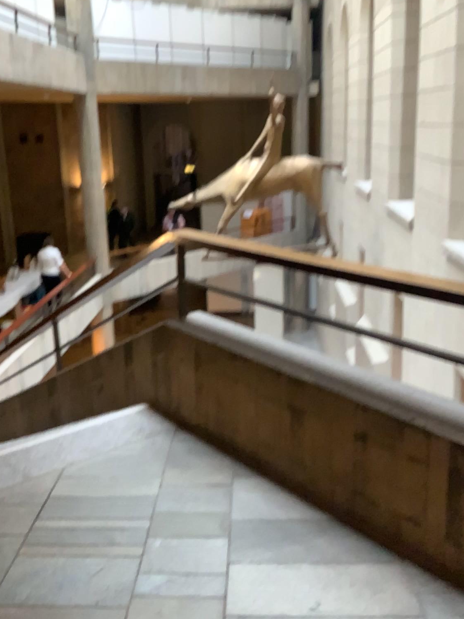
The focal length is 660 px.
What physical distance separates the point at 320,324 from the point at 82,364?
7.23 ft

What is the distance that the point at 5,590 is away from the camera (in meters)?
2.15

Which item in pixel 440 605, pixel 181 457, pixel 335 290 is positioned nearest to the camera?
pixel 440 605

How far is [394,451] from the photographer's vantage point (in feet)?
7.68

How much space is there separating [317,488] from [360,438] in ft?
1.05

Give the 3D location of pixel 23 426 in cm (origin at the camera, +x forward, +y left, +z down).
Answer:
(323, 101, 57)

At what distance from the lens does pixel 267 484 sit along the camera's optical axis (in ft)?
8.85

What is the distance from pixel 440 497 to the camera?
2.21 meters

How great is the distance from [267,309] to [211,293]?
389mm

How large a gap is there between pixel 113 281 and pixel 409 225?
2.15m

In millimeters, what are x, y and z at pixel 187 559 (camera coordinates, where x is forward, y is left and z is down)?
(2264, 150, 832)

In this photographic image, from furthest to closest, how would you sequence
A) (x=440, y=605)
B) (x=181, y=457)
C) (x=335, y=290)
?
(x=181, y=457) > (x=335, y=290) > (x=440, y=605)

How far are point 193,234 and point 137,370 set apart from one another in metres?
0.96

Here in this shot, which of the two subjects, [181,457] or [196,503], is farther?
[181,457]

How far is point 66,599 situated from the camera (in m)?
2.11

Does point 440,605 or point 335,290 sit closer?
point 440,605

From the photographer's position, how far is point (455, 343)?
2.20 m

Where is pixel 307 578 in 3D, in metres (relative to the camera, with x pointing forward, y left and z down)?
(2.16, -0.24, 0.85)

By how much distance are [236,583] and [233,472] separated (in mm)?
679

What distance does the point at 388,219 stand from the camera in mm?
2343

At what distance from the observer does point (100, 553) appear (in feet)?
7.57

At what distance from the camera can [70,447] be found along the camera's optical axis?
3014 mm
